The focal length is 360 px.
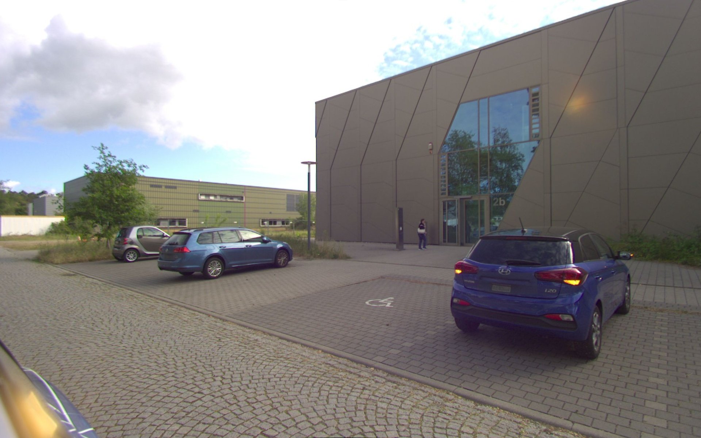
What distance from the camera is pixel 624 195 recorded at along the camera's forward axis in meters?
14.5

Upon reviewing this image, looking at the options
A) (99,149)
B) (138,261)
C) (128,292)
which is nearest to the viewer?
(128,292)

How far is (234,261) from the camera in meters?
11.2

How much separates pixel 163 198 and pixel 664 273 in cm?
7482

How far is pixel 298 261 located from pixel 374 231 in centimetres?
906

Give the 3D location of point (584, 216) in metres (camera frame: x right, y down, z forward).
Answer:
(10.14, -0.05, 15.41)

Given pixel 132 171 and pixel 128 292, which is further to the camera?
pixel 132 171

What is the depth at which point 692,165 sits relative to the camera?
13.2 metres

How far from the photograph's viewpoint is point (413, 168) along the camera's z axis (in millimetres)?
20950

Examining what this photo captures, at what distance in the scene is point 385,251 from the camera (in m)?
18.0

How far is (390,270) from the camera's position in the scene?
11474 mm

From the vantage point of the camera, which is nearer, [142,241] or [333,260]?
[333,260]

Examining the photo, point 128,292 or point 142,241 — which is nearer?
point 128,292

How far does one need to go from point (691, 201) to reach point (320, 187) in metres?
19.3

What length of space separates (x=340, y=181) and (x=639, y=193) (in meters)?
15.9

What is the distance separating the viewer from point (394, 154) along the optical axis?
21.8 meters

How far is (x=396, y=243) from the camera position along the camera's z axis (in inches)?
855

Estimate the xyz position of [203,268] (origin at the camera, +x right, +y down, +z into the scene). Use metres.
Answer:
(-4.06, 1.41, 10.42)

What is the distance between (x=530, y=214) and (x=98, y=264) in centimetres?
1943

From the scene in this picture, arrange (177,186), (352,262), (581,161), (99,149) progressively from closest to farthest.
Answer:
(352,262)
(581,161)
(99,149)
(177,186)

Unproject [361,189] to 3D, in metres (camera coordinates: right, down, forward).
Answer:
(1.06, -1.80, 23.57)

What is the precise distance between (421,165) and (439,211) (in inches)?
110

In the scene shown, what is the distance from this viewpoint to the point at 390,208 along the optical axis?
72.2 ft
